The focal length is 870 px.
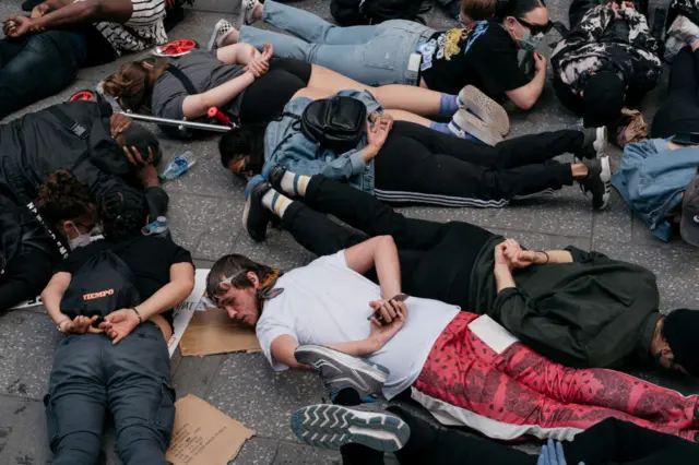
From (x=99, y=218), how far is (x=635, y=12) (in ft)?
10.5

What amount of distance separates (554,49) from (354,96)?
4.28 feet

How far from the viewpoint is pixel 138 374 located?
3480mm

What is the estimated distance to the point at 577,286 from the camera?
11.3 feet

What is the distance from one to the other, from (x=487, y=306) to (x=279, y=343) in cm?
87

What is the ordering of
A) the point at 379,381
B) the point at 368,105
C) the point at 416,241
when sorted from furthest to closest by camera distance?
1. the point at 368,105
2. the point at 416,241
3. the point at 379,381

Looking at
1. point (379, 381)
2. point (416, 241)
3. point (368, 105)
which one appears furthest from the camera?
point (368, 105)

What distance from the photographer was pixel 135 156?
4.50m

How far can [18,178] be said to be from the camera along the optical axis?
14.5 feet

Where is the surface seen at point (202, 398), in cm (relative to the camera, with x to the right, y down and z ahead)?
(-61, 69, 361)

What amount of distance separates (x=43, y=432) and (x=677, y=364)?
251 centimetres

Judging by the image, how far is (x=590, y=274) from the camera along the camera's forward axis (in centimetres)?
347

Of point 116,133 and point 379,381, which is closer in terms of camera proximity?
point 379,381

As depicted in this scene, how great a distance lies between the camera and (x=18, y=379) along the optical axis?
377cm

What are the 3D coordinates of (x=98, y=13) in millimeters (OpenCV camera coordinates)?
(-1588, -1387, 5492)

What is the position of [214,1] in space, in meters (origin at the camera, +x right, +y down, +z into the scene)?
(-0.99, -1.69, 6.35)

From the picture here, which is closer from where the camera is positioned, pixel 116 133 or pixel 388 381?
pixel 388 381

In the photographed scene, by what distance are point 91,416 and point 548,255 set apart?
1.96 metres

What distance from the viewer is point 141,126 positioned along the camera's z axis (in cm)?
491

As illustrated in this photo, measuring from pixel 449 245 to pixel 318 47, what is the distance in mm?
2092

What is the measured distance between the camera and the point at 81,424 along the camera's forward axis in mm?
3322

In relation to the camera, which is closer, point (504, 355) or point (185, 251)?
point (504, 355)

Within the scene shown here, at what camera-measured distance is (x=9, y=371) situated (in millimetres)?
3811
